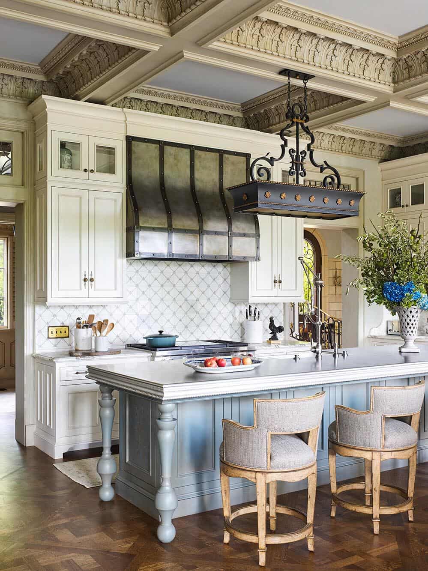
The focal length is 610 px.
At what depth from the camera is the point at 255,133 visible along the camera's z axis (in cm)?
670

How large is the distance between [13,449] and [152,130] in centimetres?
340

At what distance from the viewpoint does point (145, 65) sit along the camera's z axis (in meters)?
4.93

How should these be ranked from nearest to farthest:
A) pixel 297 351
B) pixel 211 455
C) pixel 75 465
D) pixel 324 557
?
pixel 324 557 → pixel 211 455 → pixel 75 465 → pixel 297 351

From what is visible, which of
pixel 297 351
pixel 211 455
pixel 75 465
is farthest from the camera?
pixel 297 351

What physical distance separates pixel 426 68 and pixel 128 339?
12.6 ft

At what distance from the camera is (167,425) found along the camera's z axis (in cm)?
344

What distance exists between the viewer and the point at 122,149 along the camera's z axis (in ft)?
19.6

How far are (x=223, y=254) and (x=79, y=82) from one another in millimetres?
2197

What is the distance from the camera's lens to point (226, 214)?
6.44 metres

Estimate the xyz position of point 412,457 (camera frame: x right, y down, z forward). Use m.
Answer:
(1.28, 1.11, 3.91)

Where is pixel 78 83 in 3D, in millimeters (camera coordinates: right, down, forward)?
(-1241, -1850, 5555)

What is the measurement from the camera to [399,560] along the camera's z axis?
10.7ft

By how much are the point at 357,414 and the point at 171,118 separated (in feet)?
12.2

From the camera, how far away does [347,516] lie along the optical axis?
12.9 ft

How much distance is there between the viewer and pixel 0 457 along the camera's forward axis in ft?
17.9

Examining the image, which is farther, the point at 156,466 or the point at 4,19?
the point at 4,19

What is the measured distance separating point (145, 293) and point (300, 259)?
2.10 meters

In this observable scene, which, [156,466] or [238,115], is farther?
[238,115]

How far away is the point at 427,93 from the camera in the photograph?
562cm

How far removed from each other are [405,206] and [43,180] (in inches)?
179

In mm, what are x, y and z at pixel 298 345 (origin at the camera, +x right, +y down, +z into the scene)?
(961, 684, 6863)
